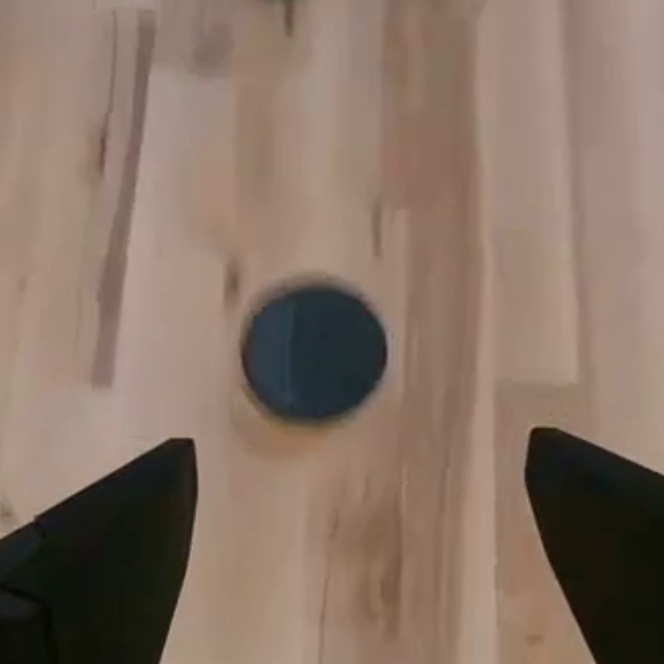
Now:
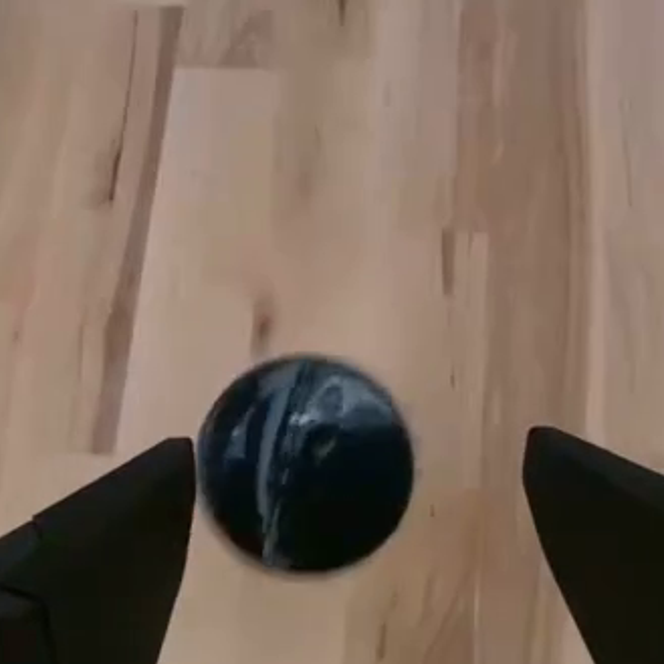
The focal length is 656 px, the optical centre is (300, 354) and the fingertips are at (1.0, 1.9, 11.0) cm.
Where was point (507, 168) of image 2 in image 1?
[419, 160]
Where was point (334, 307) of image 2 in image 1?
[290, 264]
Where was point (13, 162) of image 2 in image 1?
[9, 140]
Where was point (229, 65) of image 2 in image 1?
[196, 66]
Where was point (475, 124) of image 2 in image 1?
[394, 123]
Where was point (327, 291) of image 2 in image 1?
[284, 253]
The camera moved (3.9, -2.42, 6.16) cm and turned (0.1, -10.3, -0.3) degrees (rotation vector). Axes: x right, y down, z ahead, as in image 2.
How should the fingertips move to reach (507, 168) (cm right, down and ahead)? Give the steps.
Same point in image 1: (419, 160)
Lens distortion: small
With the camera's turn undone = (419, 160) rotated by (-0.1, 10.3, 0.3) degrees = (547, 152)
Disparity in x = 547 - 507 = 40 px
Pixels from centre = 547 - 300 = 247 px
Depth = (focal length · move right - pixels from centre · move ahead) / disparity = (656 · 3.9 - 247 · 6.16) / 40 = (2558.4 - 1521.52) / 40 = 1036.88 / 40 = 25.9 cm
Right of the camera = (x - centre x) · depth / focal length = (507 - 300) · 25.9 / 656 = 8.2 cm
Down from the camera = (y - centre y) · depth / focal length = (168 - 354) · 25.9 / 656 = -7.3 cm
From the fingertips = (right, down, depth) - fingertips = (8.2, -7.3, 25.9) - (1.0, 1.9, 11.0) = (7.2, -9.2, 14.9) cm
Between the fingers? no
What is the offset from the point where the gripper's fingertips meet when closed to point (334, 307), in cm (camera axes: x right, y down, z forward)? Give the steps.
Same point in image 1: (290, 264)
Lens distortion: small
With the camera's turn undone = (290, 264) rotated by (-0.1, 10.3, 0.3) degrees = (409, 264)
Disparity in x = 409 - 334 = 75 px
Pixels from centre = 409 - 300 = 109 px
Depth = (focal length · move right - pixels from centre · move ahead) / disparity = (656 · 3.9 - 109 · 6.16) / 75 = (2558.4 - 671.44) / 75 = 1886.96 / 75 = 25.2 cm
Right of the camera = (x - centre x) · depth / focal length = (334 - 300) · 25.2 / 656 = 1.3 cm
Down from the camera = (y - centre y) · depth / focal length = (307 - 354) · 25.2 / 656 = -1.8 cm
From the fingertips = (right, down, depth) - fingertips = (1.3, -1.8, 25.2) - (1.0, 1.9, 11.0) = (0.3, -3.7, 14.2) cm
Between the fingers? no
